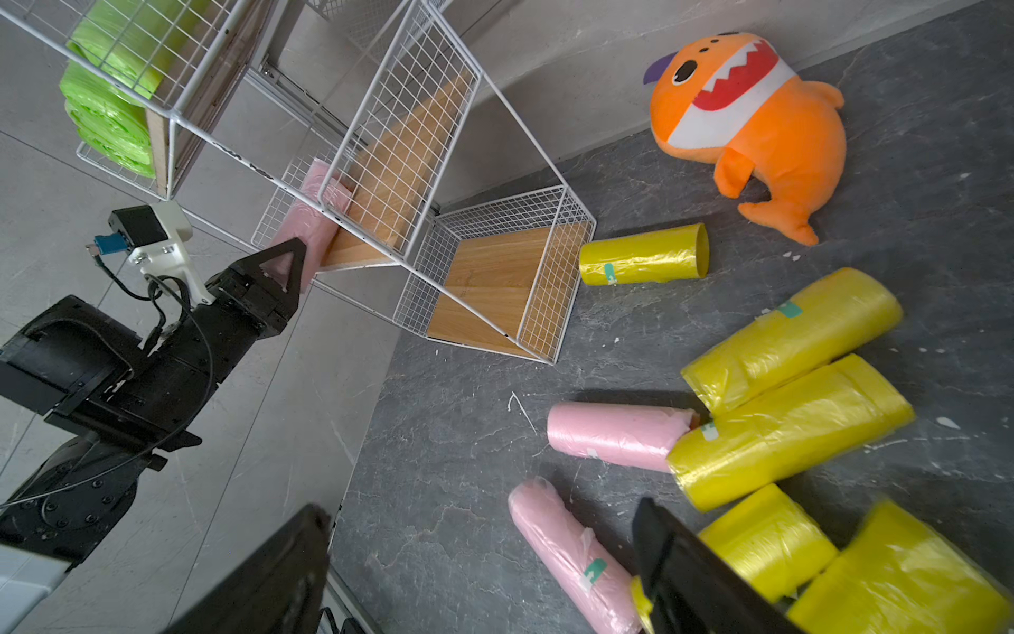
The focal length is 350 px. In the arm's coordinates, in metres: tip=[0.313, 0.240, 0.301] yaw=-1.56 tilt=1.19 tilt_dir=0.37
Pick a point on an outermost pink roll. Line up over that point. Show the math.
Outermost pink roll: at (593, 579)
Where the gripper would land: (734, 558)
Offset right in the image ≈ -0.099 m
Offset up in the image ≈ -0.015 m
Image right, in the arm's axes = (cos(yaw), sin(yaw)) = (cos(-1.56), sin(-1.56)) = (0.011, -1.000)
Image up, in the arm's axes = (-sin(yaw), cos(yaw)) = (1.000, 0.011)
Move = offset right × image right + offset up × image up = -0.099 × (0.011, -1.000) + (-0.015) × (1.000, 0.011) = (-0.016, 0.099) m
Target = tip + move = (0.313, 0.240) + (-0.016, 0.099) = (0.297, 0.339) m
Distance to move = √((-0.016)² + 0.099²) = 0.100 m
Lined up before the move (within 0.02 m)? 0.100 ≥ 0.02, so no
